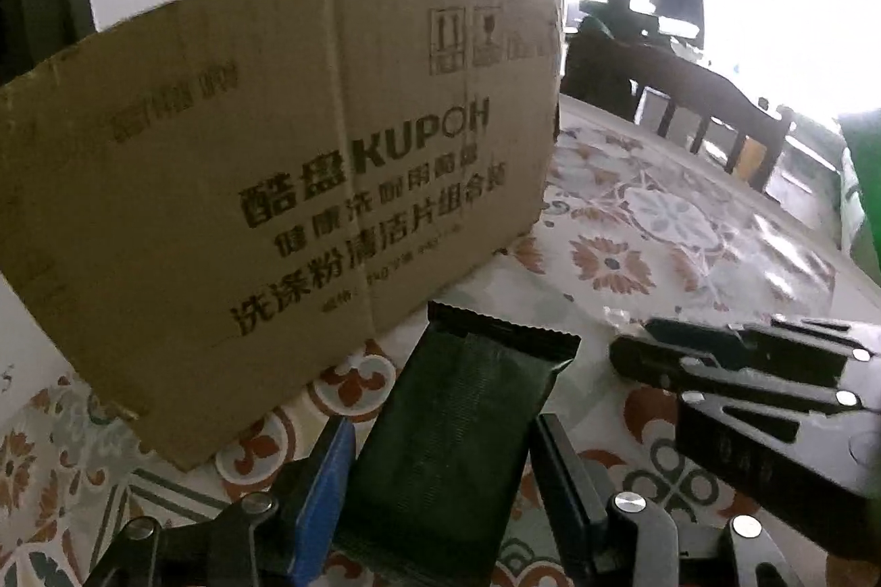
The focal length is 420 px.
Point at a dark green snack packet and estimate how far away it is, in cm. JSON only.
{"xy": [437, 471], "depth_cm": 11.1}
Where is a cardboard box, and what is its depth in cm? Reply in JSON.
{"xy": [234, 184], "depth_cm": 9.6}
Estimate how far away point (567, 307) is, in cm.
20.5
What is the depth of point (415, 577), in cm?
9.4
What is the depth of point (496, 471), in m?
0.11
